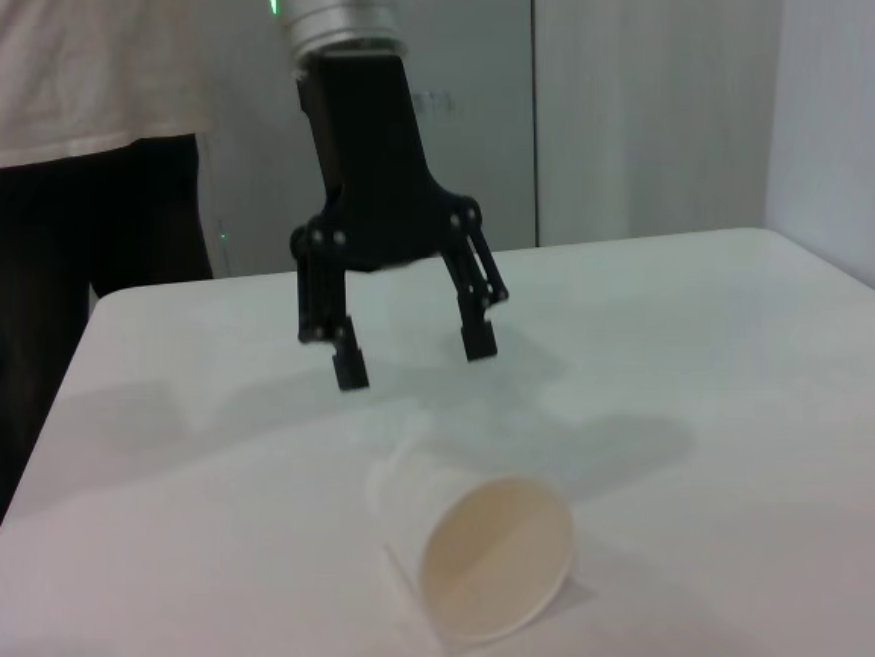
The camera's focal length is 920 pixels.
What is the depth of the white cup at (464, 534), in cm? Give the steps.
Real size ≈ 8.0 cm
Edges: (403, 573), (543, 486)
Apparent size = √((543 - 403)² + (573 - 486)²) = 165 px
Distance = focal length · real size / apparent size = 920 · 8.0 / 165 = 44.6 cm
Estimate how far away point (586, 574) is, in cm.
42.9
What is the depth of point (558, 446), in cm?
52.9
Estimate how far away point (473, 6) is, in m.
1.869
